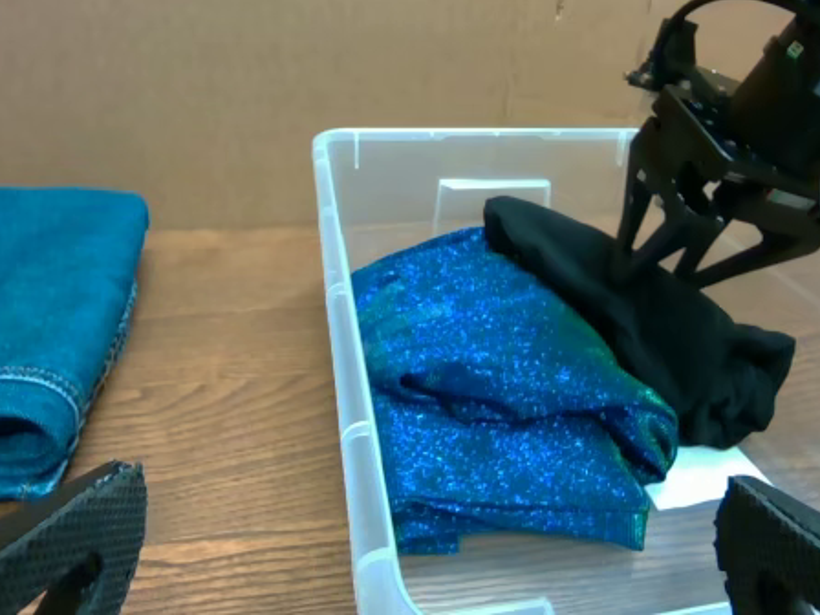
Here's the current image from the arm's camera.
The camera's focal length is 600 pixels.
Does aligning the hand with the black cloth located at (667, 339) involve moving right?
Yes

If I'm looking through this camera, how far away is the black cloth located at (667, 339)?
32 cm

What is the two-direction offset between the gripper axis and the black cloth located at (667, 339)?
13 cm to the right / 9 cm down

